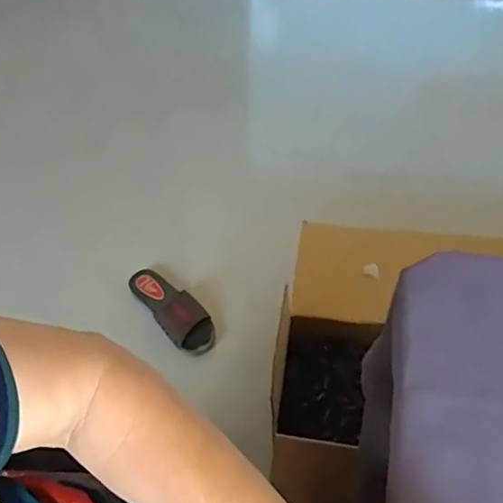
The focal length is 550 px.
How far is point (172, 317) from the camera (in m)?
0.995
